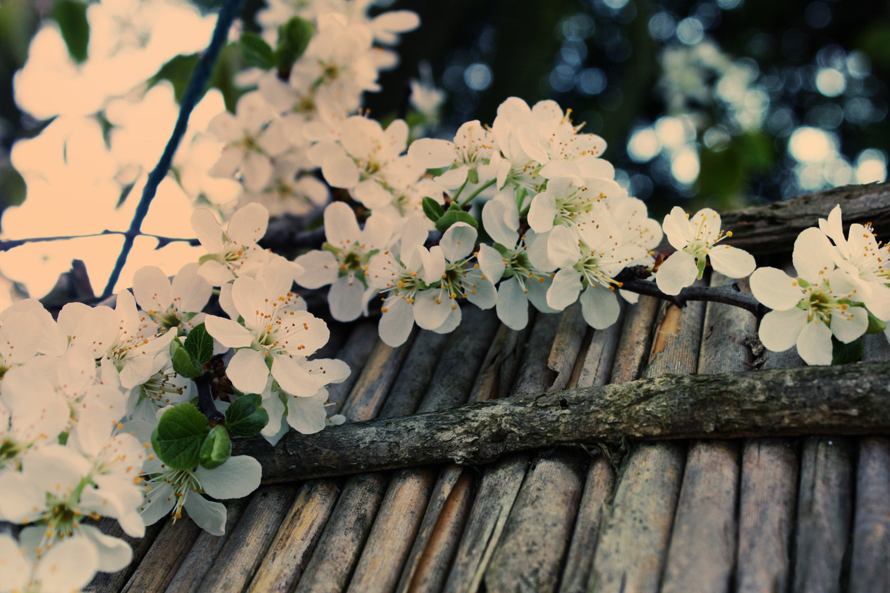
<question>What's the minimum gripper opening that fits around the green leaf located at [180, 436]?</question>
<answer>1.8 cm.</answer>
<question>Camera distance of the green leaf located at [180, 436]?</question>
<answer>28.9 cm.</answer>
